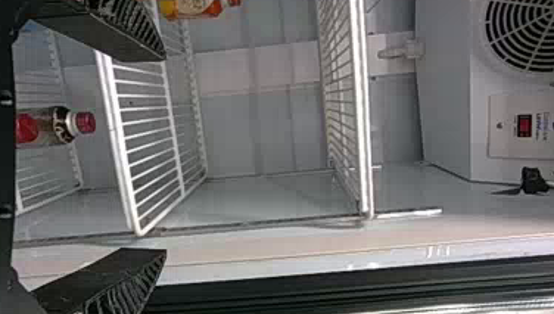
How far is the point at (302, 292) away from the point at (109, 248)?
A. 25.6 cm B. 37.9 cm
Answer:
A
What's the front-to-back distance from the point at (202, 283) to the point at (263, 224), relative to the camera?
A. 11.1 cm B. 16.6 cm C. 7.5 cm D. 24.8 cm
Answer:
A
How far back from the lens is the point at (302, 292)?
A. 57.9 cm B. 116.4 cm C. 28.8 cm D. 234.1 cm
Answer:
C
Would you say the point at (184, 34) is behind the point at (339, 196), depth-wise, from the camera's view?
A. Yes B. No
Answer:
A
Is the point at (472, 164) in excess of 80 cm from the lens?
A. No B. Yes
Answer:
A
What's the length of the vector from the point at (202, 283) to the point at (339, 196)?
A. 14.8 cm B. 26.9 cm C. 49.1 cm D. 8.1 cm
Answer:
B
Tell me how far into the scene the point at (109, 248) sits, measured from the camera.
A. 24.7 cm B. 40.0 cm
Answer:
B
